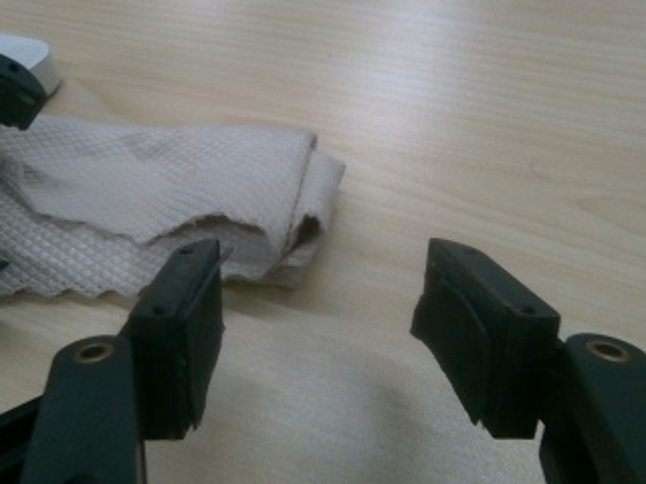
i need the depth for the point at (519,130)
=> 0.200 m.
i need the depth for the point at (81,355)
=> 0.062 m.
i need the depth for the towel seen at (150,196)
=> 0.152 m.
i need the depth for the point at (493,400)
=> 0.074 m.
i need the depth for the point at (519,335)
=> 0.070 m.
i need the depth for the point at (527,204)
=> 0.172 m.
